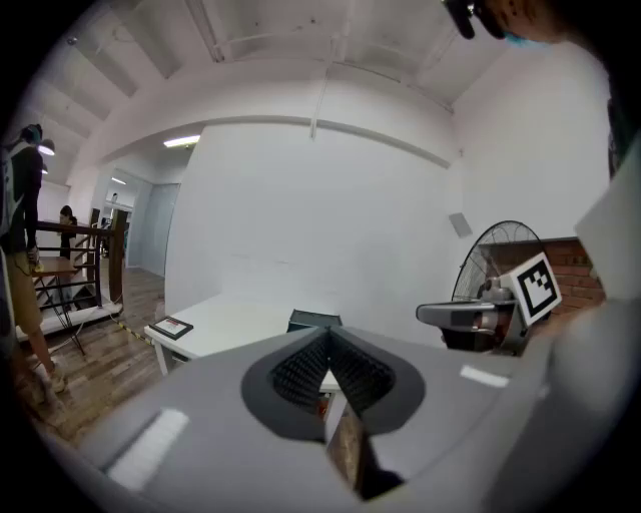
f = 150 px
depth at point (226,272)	0.947 m
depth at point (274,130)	0.974 m
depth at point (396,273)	1.011 m
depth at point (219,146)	0.949 m
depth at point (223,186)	0.952 m
